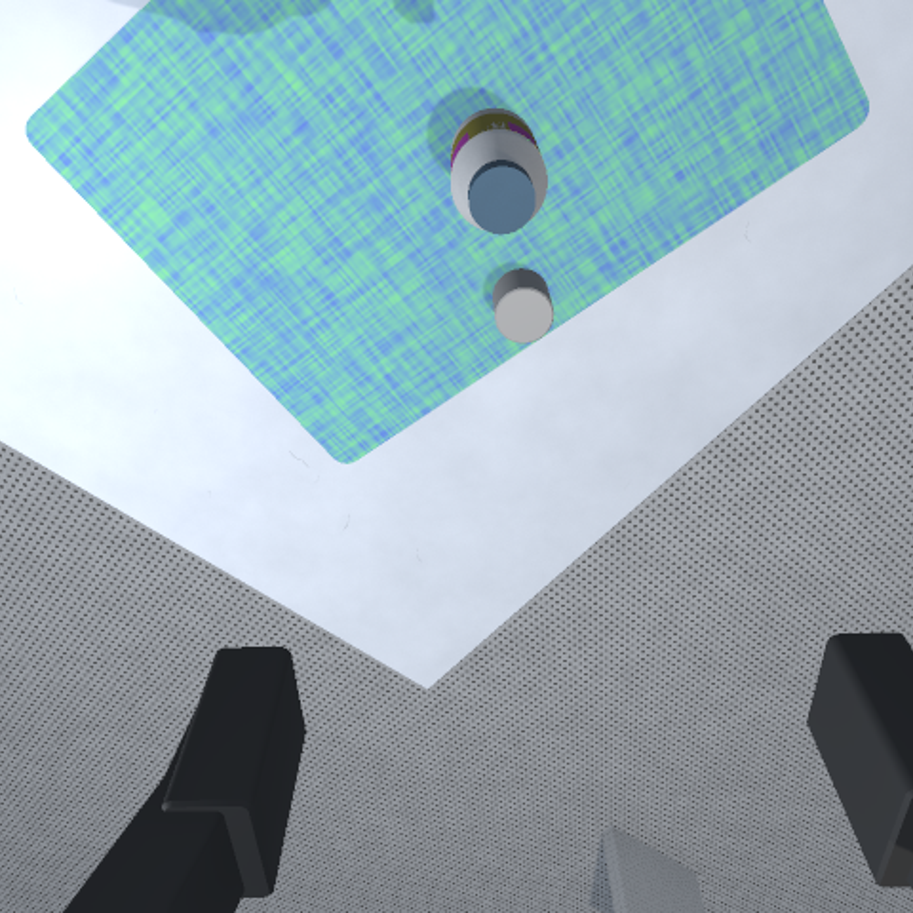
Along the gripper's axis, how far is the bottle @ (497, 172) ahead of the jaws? 29.3 cm
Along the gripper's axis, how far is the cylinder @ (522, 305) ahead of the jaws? 35.7 cm
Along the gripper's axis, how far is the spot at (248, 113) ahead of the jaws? 38.9 cm
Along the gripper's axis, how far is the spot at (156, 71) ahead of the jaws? 38.8 cm
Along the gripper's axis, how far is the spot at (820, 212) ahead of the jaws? 39.5 cm
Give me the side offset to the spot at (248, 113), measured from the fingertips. left: 12.9 cm
